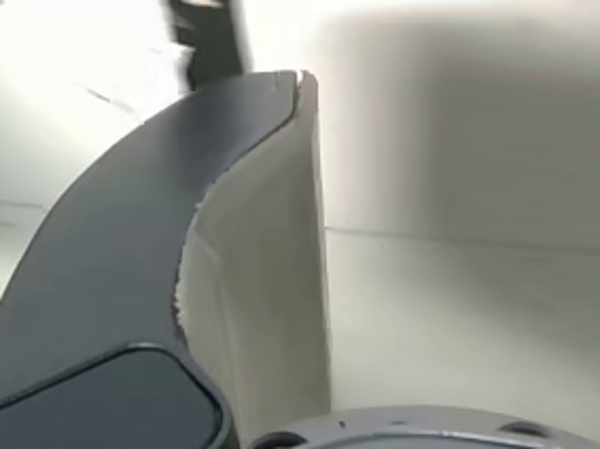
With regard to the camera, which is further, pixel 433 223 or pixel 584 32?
pixel 433 223

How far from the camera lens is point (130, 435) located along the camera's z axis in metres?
0.07

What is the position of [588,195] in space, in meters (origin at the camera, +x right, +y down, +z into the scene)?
(0.072, -0.007, 0.206)

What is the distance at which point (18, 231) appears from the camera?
0.28m

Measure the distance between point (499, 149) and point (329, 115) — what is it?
0.04 m

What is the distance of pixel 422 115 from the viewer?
204 mm

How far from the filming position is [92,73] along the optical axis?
226mm

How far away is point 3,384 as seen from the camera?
7.5cm

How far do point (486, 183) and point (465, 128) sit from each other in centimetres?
1.7

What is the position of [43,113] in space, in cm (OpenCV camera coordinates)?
(-7.5, -3.3, 24.0)

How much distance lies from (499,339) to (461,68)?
8.9cm

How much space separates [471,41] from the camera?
0.19 m

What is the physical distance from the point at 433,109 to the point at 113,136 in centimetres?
9.4

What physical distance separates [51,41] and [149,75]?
2.9cm

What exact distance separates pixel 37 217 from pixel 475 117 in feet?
0.48

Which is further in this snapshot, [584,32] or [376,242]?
[376,242]

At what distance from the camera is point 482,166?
0.21m

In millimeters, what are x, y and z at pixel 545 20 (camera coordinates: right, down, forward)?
(55, -46, 181)

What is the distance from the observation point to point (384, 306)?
0.25 metres

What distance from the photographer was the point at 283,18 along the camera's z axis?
19.9cm
